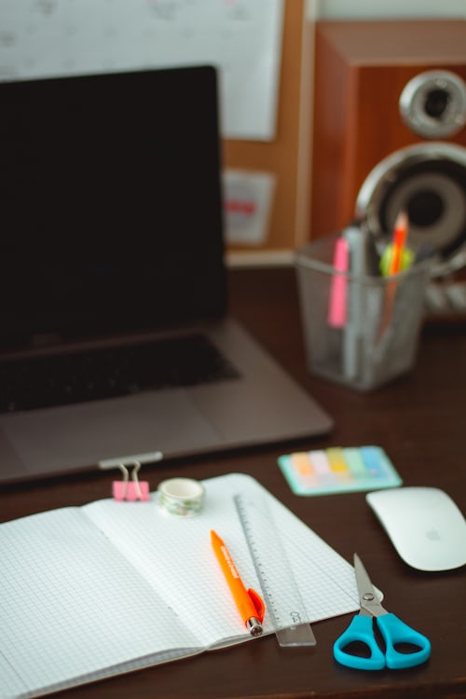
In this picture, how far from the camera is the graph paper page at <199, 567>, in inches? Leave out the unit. 42.8
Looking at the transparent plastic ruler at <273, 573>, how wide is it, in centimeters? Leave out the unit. 2.4
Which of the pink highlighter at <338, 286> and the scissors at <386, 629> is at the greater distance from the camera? pink highlighter
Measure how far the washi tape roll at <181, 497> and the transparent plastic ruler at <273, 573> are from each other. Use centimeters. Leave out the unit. 10.5
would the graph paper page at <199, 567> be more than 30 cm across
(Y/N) N
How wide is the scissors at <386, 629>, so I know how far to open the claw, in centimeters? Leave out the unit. 5.3
